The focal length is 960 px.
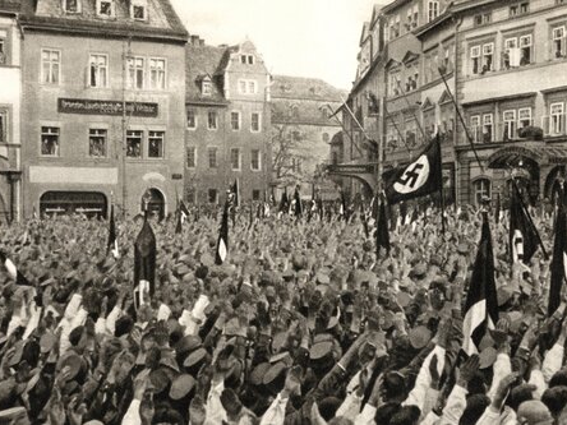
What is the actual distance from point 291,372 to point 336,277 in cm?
441

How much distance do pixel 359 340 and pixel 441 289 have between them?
8.67 feet

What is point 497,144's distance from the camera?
35.6 metres

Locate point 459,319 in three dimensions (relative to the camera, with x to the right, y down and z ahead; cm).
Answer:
(123, 75, 676)

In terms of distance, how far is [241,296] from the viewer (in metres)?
7.66

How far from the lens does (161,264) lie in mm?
11528

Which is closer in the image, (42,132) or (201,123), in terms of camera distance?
(42,132)

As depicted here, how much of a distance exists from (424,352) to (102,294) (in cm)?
400

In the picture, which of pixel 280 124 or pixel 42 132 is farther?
pixel 280 124

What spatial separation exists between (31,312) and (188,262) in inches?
109

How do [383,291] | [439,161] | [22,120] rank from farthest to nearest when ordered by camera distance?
1. [22,120]
2. [439,161]
3. [383,291]

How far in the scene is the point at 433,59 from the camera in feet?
134

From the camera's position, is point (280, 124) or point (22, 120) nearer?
point (22, 120)

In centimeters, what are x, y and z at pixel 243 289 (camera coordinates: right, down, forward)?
(-35, 66, 829)

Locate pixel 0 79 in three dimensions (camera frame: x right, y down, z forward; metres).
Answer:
(-10.08, -4.73, 34.21)

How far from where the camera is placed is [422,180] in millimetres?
11916

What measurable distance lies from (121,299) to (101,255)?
372 cm

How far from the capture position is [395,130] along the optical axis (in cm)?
4636

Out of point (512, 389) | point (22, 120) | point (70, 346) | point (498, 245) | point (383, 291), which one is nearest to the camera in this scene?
point (512, 389)

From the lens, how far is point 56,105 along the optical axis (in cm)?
3548

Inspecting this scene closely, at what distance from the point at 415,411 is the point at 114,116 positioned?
33.3 metres

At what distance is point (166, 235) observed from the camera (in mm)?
17613

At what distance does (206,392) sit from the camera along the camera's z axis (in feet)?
16.6
